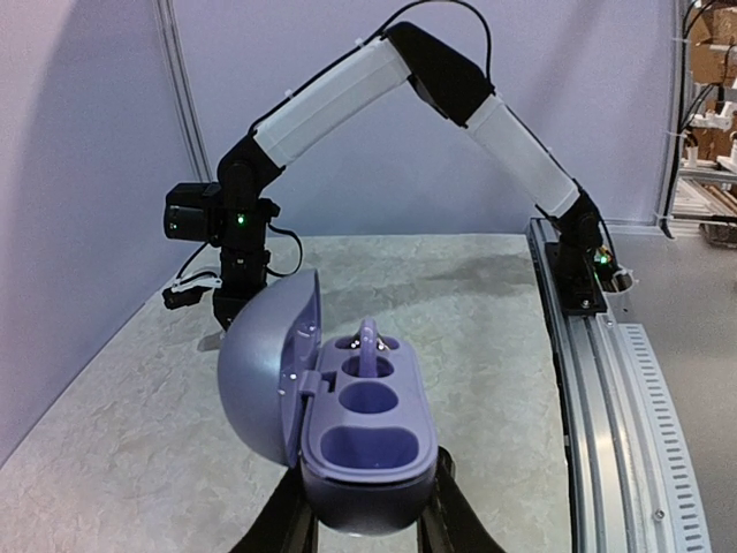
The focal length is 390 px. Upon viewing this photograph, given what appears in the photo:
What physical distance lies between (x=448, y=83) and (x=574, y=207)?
242 millimetres

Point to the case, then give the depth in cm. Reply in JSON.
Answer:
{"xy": [369, 432], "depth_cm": 7.2}

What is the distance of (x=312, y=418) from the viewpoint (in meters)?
0.07

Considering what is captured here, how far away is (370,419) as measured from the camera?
0.07 meters

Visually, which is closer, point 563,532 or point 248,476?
point 563,532

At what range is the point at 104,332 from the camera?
0.60 metres

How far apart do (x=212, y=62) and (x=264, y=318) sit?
862mm

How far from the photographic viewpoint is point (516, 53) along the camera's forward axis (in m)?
0.59

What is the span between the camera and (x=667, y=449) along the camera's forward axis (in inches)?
11.36

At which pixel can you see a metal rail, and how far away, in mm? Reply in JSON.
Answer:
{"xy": [599, 380], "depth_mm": 390}

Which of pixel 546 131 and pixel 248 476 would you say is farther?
pixel 546 131

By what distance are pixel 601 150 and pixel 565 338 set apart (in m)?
0.41

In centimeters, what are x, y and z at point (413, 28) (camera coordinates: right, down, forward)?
(4.8, -24.1, 33.8)

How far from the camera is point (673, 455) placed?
0.28 m

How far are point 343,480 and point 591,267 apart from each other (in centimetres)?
57.3

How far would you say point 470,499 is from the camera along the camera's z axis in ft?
1.00

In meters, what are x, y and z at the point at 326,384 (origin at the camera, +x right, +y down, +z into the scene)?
(-0.009, 0.026, 0.088)

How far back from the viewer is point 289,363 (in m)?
0.08

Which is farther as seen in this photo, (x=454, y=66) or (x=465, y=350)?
(x=465, y=350)
